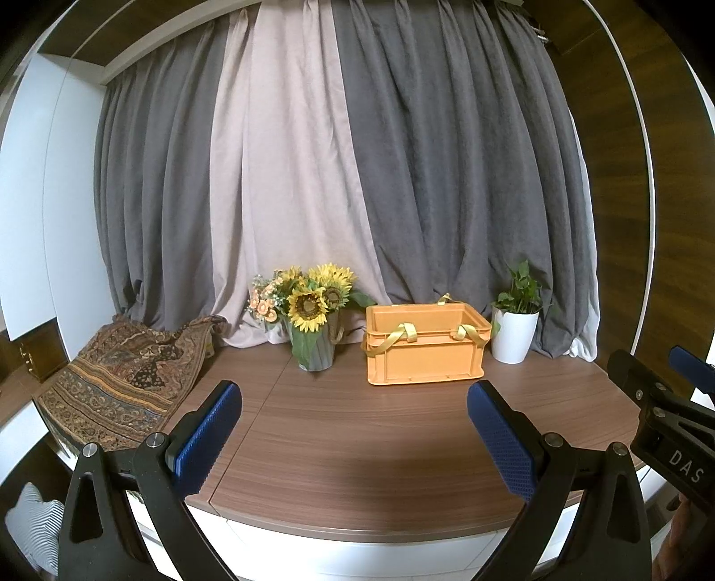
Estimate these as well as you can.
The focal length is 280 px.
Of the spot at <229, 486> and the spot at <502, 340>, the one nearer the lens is the spot at <229, 486>.
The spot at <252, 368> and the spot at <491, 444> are 74 cm apart.
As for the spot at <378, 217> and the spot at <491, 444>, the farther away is the spot at <378, 217>.
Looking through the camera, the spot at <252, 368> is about 73 cm away.
